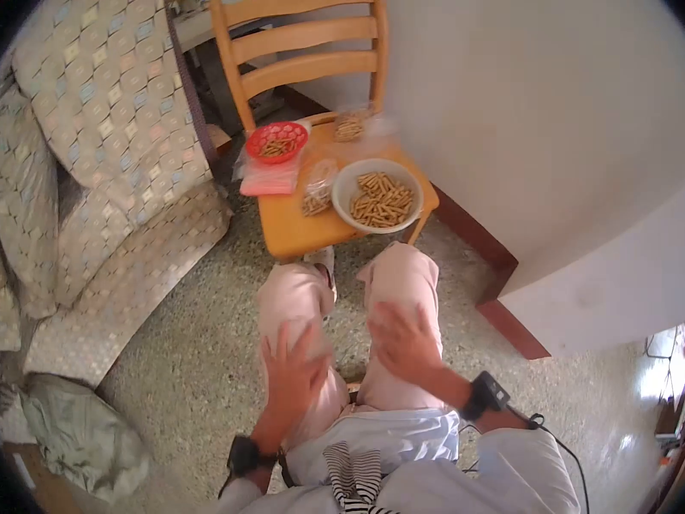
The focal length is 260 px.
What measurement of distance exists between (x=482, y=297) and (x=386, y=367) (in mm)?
700

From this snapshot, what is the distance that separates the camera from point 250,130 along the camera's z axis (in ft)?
2.096

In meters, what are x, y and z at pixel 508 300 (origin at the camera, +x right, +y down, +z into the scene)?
(0.560, 0.148, 0.757)

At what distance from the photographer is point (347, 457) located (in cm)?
30.8

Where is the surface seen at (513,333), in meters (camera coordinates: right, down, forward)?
(0.711, 0.322, 0.899)

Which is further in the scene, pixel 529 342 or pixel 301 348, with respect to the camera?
pixel 529 342

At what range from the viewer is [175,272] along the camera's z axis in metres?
0.886

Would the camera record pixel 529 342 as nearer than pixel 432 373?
No

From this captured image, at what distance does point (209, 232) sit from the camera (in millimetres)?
908

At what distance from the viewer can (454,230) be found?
1.035 m

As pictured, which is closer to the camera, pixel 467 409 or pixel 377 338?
pixel 467 409

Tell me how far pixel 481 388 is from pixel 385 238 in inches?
31.18

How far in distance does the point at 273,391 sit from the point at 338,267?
0.694m

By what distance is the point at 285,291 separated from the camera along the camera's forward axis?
0.434m

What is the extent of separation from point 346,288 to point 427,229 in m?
0.420

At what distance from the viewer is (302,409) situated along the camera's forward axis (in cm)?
39.5

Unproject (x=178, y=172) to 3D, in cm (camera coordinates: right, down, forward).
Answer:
(-45.7, -23.2, 60.0)

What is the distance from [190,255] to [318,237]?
2.056ft

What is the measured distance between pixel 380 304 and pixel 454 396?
8.05 inches

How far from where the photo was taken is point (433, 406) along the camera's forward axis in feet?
1.373

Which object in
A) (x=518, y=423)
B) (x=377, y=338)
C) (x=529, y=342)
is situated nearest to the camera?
(x=518, y=423)

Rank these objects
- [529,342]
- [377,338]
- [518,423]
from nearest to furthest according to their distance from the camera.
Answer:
[518,423] → [377,338] → [529,342]

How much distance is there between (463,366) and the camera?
0.857 m
